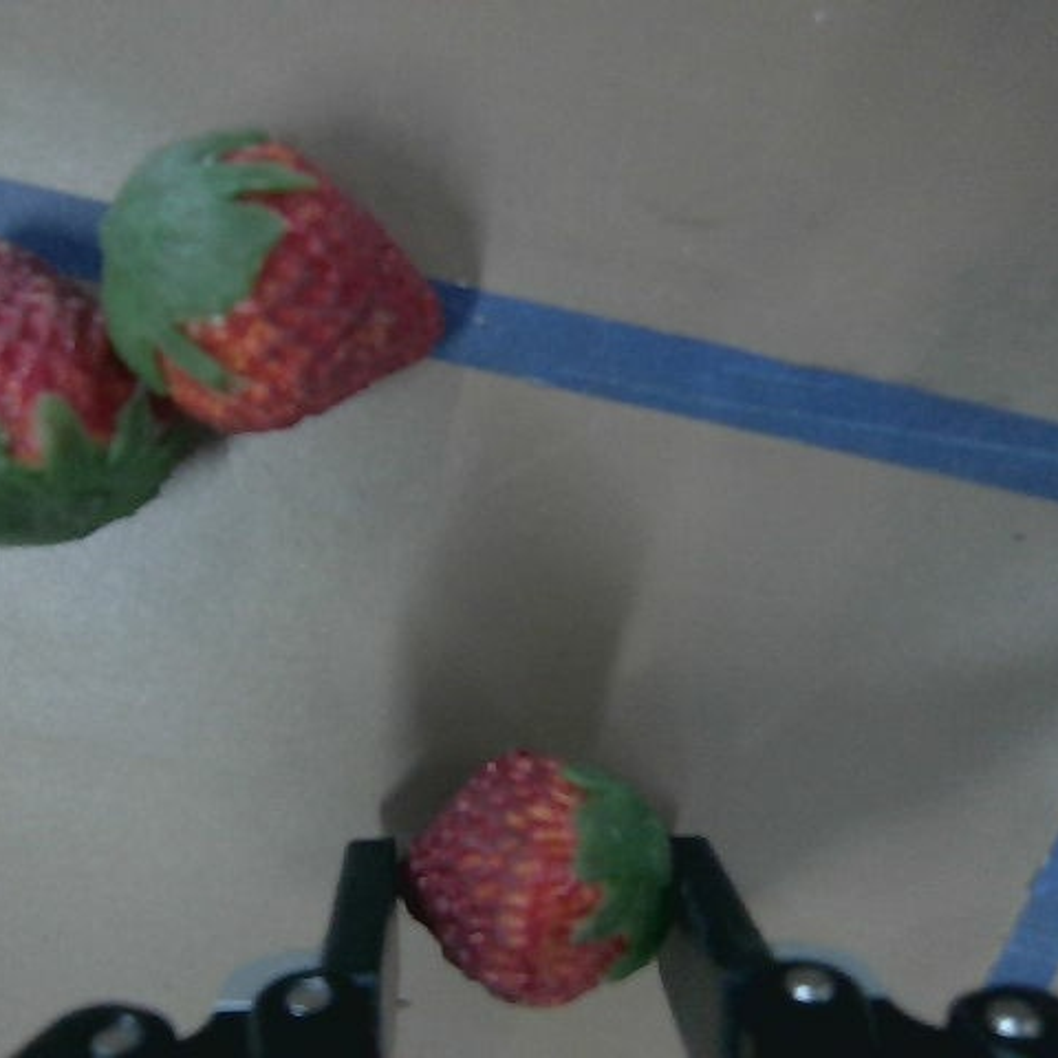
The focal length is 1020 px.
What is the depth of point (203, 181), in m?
0.100
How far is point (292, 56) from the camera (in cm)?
12.0
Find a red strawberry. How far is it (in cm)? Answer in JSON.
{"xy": [541, 871], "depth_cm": 13.2}
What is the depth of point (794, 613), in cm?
14.0
